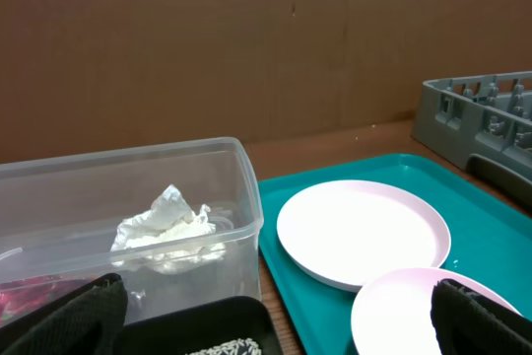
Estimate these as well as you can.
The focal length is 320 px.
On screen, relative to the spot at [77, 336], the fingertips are higher.
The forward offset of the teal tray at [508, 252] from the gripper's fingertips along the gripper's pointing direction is 8 inches.
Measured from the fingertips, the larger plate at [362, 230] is 12 inches away.
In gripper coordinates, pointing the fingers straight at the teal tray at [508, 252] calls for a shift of 9 inches to the right and 6 inches down.
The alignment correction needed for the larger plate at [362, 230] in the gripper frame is 4 inches to the right and 6 inches down.
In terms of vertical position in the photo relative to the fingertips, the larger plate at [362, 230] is further up.
